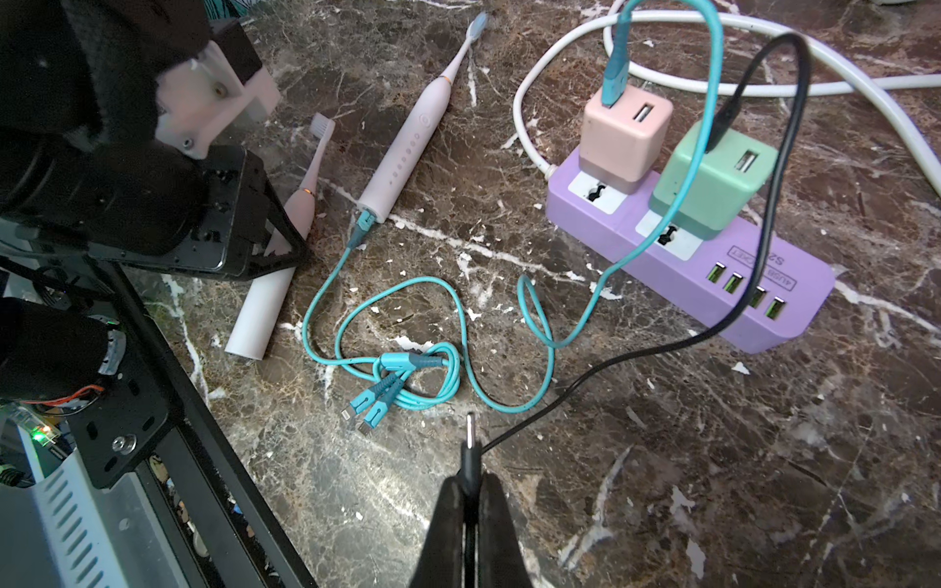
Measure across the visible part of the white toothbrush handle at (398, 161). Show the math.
Actual span ≈ 13.1 cm
Endpoints: (371, 211), (445, 78)
Span in the image = √((445 − 371)² + (211 − 78)²) = 152 px
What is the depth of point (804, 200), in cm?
21.6
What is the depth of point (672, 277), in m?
0.192
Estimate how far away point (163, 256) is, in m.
0.172
